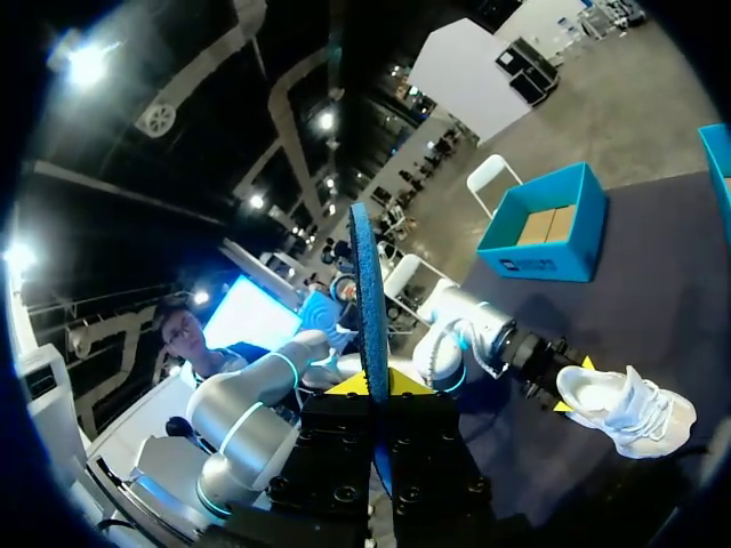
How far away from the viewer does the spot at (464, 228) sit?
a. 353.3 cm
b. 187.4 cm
a
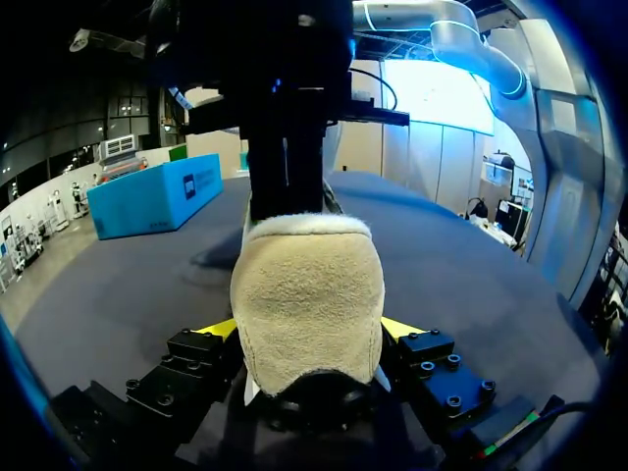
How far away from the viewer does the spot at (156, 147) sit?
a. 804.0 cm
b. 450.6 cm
b
